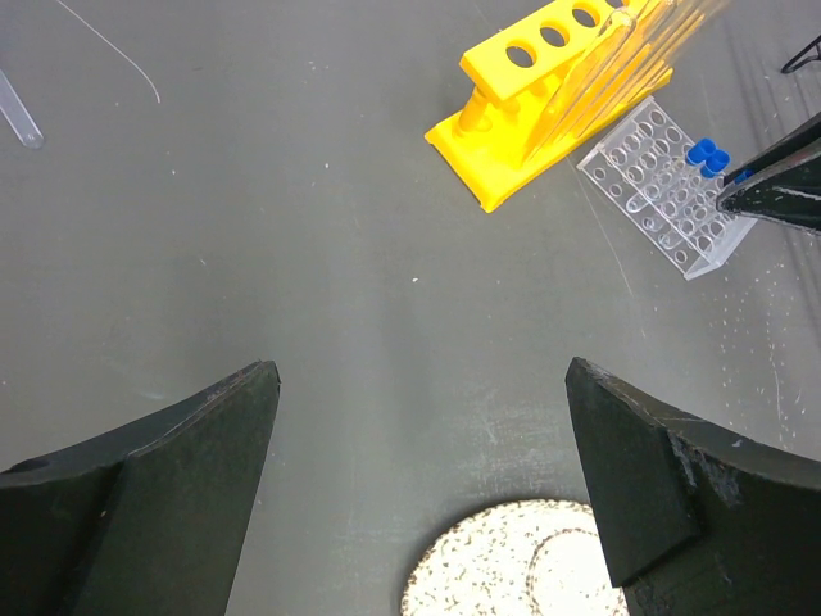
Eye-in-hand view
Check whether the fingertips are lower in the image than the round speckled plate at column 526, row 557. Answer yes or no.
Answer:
No
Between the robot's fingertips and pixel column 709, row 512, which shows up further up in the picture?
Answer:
The robot's fingertips
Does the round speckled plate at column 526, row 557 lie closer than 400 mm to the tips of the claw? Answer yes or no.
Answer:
Yes
